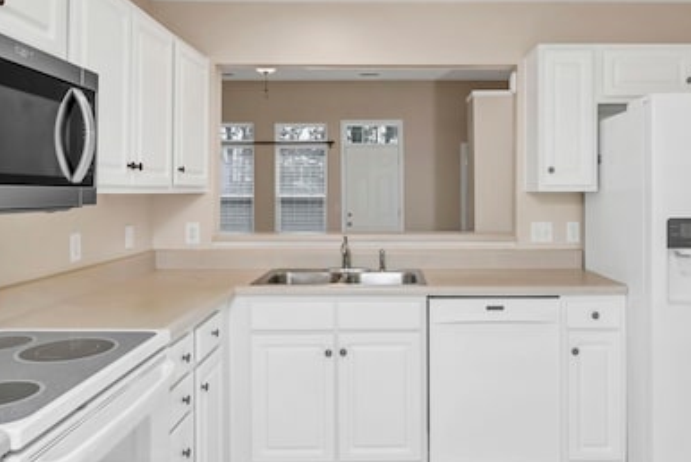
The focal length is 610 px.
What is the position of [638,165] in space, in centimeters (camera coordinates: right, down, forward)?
(123, -28, 250)

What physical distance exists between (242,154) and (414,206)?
199cm

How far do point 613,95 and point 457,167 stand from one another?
11.7 feet

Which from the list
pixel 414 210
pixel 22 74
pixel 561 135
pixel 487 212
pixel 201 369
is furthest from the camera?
pixel 414 210

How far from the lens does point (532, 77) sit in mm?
3103

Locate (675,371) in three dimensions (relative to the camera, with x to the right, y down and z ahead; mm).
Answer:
(1327, 562, 2417)

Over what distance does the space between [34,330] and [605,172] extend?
8.04 feet

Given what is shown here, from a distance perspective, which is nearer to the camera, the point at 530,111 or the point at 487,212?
the point at 530,111

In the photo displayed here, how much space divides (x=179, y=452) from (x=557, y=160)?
211 centimetres

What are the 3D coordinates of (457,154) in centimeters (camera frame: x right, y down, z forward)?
(121, -82, 648)

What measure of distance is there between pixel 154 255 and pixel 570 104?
91.6 inches

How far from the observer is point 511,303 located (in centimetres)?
268

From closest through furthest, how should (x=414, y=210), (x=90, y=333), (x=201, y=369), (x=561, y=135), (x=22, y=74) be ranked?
(x=22, y=74), (x=90, y=333), (x=201, y=369), (x=561, y=135), (x=414, y=210)

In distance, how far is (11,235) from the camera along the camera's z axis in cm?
221

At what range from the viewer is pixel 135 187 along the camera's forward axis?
2.45 metres

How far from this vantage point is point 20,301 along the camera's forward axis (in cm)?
218

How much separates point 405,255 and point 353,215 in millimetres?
3326

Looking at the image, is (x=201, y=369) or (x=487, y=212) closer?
(x=201, y=369)

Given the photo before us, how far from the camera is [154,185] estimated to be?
2.64 m

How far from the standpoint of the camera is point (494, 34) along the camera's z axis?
324 cm

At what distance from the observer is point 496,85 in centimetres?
639

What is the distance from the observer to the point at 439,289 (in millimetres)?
2671

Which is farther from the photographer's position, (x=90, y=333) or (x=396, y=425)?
(x=396, y=425)
